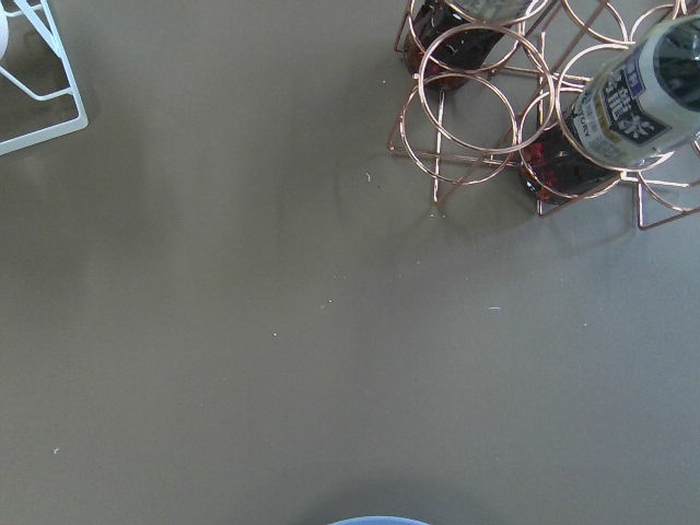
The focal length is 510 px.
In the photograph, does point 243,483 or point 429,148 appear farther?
point 429,148

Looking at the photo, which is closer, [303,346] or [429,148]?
[303,346]

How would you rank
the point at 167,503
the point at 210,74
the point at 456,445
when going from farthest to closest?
the point at 210,74, the point at 456,445, the point at 167,503

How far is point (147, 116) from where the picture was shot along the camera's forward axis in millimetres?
405

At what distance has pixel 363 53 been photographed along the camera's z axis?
1.429ft

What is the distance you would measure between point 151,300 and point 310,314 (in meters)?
0.12

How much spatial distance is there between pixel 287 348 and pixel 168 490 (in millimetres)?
129

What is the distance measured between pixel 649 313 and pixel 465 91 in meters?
0.24

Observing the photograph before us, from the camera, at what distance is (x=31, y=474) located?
13.89 inches

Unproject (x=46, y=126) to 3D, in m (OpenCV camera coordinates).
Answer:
(-0.236, -0.108, 0.394)

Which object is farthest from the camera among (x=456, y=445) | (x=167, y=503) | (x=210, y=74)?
(x=210, y=74)

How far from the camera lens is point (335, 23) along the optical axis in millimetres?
437

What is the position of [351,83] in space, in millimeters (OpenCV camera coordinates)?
(1, -153, 429)

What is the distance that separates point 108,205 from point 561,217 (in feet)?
1.20

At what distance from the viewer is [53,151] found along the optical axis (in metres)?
0.39

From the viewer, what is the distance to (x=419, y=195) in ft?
1.37

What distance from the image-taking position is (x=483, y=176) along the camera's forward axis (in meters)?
0.43

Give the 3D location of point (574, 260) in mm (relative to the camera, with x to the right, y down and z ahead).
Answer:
(186, -4, 423)

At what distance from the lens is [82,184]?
15.40 inches

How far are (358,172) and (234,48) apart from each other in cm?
14.7

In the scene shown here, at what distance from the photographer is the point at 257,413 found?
0.38 m

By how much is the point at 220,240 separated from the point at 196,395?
0.386 feet

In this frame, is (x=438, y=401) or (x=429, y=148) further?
(x=429, y=148)
